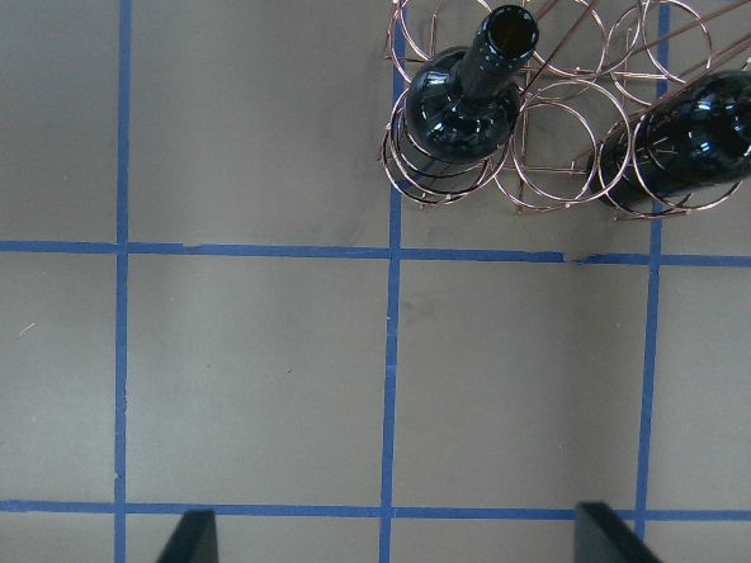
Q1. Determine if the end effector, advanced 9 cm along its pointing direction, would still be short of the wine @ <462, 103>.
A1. yes

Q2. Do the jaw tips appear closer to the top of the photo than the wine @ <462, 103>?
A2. No.

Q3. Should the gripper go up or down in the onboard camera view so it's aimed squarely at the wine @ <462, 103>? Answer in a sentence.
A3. Shift up.

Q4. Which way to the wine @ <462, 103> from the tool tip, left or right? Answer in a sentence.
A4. I'm going with right.

